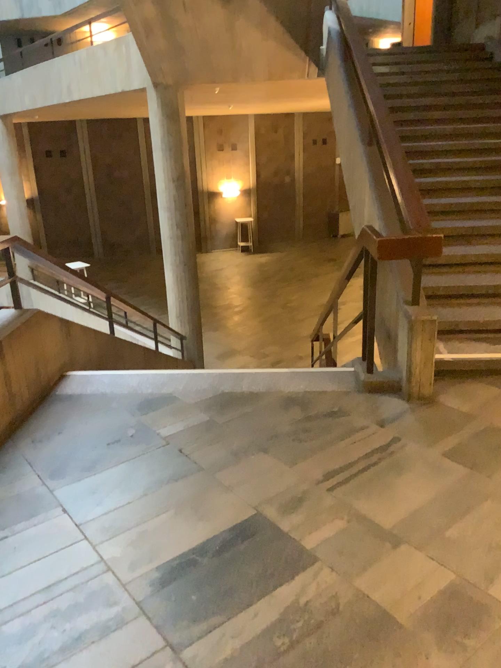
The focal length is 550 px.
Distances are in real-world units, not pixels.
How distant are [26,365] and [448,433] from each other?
231 centimetres

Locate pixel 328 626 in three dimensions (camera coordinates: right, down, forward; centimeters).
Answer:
(25, 93, 172)

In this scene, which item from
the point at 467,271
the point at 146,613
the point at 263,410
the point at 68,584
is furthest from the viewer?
the point at 467,271

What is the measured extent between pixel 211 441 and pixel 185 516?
596 mm

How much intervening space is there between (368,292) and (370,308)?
3.7 inches

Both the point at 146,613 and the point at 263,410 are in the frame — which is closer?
the point at 146,613

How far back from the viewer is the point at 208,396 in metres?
3.29

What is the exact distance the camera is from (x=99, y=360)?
4.10 m

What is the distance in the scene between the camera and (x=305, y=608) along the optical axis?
179cm

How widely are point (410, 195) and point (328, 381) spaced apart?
120cm

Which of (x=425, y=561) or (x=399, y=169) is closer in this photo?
(x=425, y=561)

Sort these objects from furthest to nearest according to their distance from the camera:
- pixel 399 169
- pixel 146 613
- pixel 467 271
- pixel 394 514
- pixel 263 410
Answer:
1. pixel 467 271
2. pixel 399 169
3. pixel 263 410
4. pixel 394 514
5. pixel 146 613

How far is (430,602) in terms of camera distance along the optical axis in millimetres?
1795

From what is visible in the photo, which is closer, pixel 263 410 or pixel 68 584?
pixel 68 584

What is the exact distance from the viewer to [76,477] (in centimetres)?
252

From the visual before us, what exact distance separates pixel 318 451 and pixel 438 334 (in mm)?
1488

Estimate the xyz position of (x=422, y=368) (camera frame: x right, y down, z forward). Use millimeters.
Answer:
(967, 230, 3094)

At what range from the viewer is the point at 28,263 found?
3.53 meters

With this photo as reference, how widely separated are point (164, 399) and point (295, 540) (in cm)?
141

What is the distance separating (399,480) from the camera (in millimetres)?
2428

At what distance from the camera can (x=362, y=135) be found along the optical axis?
4059 millimetres

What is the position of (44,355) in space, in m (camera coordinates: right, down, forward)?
(-1.25, 0.17, 3.39)

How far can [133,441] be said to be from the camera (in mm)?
2822
